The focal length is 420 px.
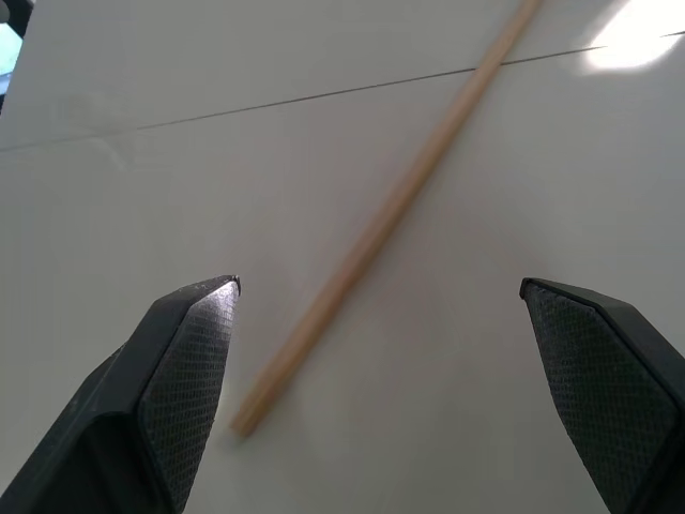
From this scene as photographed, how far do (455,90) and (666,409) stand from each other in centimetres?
13.5

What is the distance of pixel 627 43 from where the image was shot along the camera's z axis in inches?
6.32

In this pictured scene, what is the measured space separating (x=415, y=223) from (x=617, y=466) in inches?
3.45

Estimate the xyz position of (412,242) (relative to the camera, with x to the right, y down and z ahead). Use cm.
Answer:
(2.3, -0.5, 13.6)

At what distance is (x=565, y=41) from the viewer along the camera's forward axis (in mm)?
165

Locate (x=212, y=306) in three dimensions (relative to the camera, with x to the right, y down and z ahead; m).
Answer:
(-0.026, 0.010, 0.085)

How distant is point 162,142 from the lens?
7.20 inches

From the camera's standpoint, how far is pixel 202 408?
77 mm

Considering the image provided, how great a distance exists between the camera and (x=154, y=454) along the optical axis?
61 mm

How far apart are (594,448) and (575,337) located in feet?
0.06

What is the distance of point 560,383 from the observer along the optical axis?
0.282 ft

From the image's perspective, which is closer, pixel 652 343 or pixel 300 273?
pixel 652 343

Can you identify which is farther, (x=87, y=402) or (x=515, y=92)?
(x=515, y=92)

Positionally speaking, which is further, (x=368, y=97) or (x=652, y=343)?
(x=368, y=97)

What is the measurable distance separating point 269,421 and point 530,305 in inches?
2.99

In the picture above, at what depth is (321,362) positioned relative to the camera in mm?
123

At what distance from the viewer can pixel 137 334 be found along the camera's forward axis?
66 mm

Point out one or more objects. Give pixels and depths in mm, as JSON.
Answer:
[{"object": "stick", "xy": [396, 205], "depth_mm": 143}]
